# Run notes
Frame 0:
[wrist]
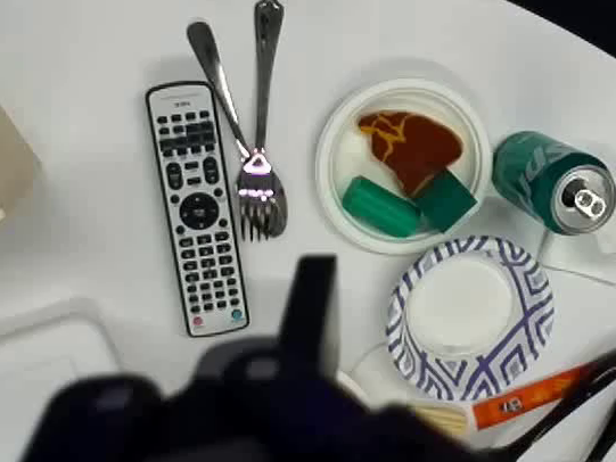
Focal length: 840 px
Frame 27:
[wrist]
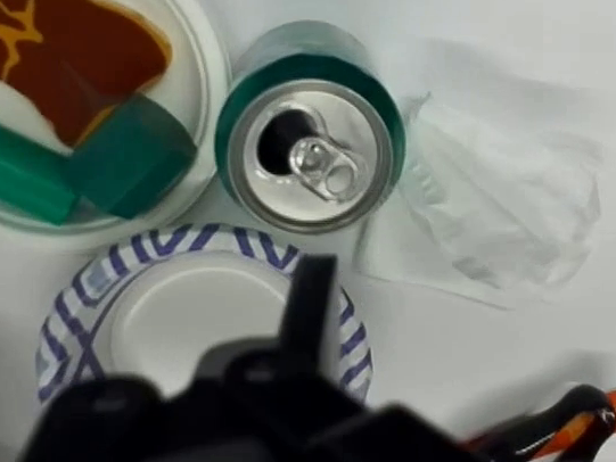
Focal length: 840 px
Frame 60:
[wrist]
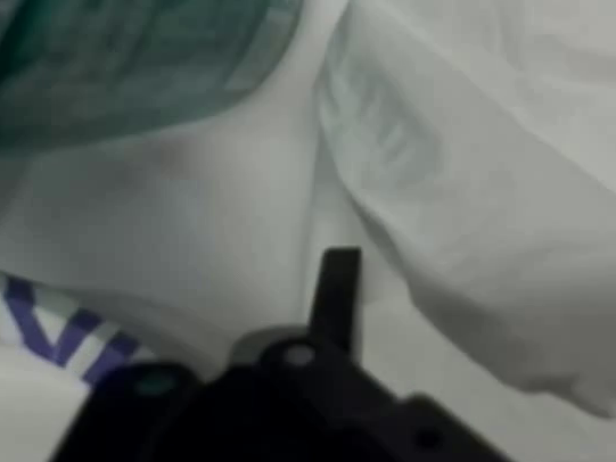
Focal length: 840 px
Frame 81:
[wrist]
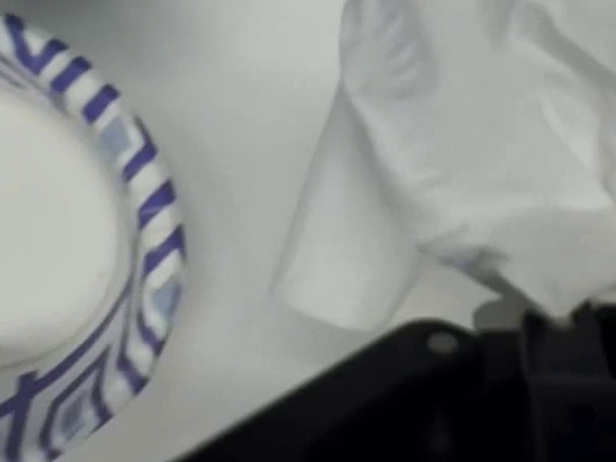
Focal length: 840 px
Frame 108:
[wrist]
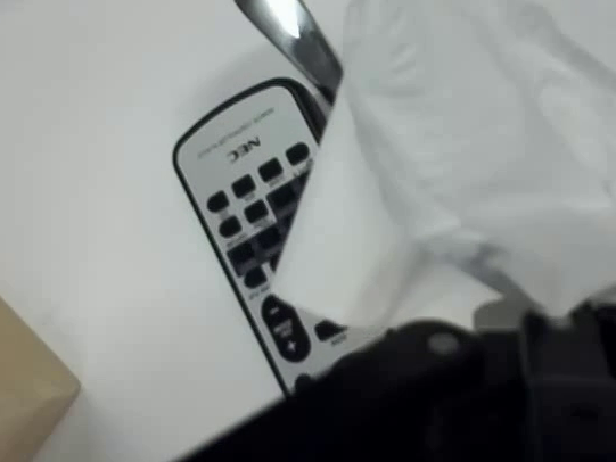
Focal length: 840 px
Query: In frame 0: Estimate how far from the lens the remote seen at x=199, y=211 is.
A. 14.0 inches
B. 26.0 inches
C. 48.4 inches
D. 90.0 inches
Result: B
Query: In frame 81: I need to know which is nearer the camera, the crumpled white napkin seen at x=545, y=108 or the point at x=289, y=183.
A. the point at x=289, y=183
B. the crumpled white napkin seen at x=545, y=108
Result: B
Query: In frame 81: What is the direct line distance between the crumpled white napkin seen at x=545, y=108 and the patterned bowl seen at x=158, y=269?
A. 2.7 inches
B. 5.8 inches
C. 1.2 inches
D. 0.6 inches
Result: B
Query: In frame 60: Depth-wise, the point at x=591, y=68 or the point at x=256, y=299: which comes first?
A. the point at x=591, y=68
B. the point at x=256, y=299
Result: A
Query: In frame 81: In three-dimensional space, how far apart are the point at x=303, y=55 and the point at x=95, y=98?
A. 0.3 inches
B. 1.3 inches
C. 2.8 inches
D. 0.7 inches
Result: C
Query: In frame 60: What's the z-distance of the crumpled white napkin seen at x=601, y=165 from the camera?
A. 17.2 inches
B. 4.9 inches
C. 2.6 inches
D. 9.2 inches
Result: B
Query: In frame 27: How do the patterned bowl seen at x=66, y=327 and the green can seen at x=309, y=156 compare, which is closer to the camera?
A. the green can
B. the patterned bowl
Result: A
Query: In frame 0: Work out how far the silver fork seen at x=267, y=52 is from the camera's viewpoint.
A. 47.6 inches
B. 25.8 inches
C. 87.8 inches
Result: B
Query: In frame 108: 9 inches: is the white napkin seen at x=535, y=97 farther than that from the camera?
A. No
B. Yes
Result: A
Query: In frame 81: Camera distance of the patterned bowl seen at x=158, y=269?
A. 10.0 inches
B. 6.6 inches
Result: A
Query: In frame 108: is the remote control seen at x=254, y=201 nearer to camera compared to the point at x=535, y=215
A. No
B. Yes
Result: A
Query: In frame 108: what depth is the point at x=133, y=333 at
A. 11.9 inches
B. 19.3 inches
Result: A
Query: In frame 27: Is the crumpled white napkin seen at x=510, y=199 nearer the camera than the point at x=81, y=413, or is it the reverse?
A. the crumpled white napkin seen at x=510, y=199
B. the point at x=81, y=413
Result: B
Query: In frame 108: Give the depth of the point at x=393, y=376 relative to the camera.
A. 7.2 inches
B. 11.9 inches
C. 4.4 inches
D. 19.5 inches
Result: C
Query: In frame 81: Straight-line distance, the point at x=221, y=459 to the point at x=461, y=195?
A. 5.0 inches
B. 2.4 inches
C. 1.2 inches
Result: B
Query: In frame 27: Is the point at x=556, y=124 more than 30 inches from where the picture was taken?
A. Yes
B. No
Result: B
